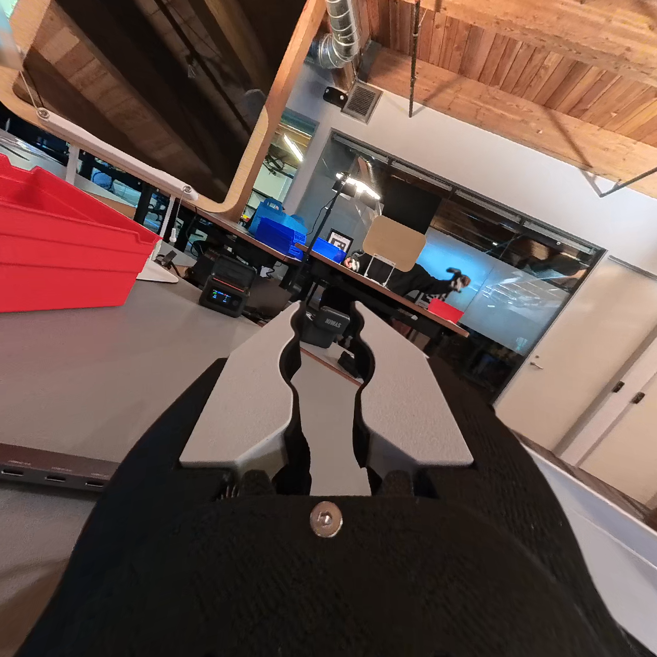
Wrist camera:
Tell me the distance from the viewpoint to the surface at [580, 91].
(1) 2.72 m
(2) 4.41 m
1
How much more remote from the camera is the surface at [452, 72] than the surface at [226, 123]?
(1) 2.76 m
(2) 5.88 m
1
The surface at [130, 2] is how far from the camera?
(1) 0.23 m
(2) 0.42 m
(3) 0.77 m
(4) 0.12 m
2
how far the surface at [580, 91] from the surface at [584, 79]
(1) 0.26 m
(2) 0.14 m
2
Find the depth of the surface at [584, 79].
(1) 12.54 m
(2) 2.60 m
(3) 5.71 m
(4) 27.53 m
2
In this picture, how far from the camera is the surface at [93, 498]?
(1) 0.08 m
(2) 0.16 m
2
The surface at [450, 77] is how far from the camera?
(1) 8.34 m
(2) 5.22 m
(3) 13.31 m
(4) 3.27 m
4
So how far is the surface at [226, 123] from the surface at [93, 498]?
(1) 0.57 m
(2) 1.21 m
1
